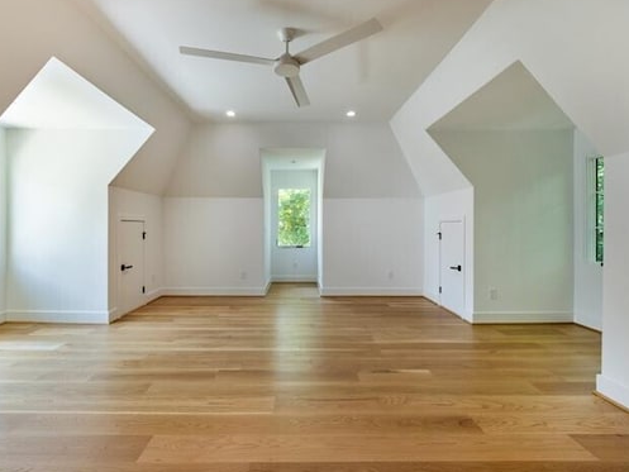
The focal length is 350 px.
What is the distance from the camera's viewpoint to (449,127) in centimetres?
410

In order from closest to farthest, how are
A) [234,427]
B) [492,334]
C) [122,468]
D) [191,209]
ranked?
[122,468]
[234,427]
[492,334]
[191,209]

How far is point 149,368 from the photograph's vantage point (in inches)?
112

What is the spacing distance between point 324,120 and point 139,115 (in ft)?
7.84

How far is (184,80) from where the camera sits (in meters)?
3.49

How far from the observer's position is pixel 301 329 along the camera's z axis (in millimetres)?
4031

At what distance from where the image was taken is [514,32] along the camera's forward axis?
92.4 inches

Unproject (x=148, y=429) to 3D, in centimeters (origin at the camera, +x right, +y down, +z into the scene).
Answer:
(-95, 111, 198)

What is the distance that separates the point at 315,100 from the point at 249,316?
2.83 m

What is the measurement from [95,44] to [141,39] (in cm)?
34

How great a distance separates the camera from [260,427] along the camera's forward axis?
203 cm

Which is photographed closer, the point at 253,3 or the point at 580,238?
the point at 253,3

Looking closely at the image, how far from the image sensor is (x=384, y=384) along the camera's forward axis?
8.61ft

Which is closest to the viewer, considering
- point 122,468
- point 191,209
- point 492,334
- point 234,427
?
point 122,468

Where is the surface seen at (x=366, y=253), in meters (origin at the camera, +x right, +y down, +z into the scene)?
(0.86, 0.30, 5.94)

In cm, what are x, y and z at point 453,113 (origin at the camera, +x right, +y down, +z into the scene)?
(142, -126, 363)

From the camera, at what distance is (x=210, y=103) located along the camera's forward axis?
415 centimetres

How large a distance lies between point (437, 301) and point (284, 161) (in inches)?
143

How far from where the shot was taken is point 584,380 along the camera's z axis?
108 inches

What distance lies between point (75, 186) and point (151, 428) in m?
3.36

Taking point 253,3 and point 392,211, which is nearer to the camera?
point 253,3

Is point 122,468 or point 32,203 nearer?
point 122,468

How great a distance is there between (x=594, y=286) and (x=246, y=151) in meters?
4.77
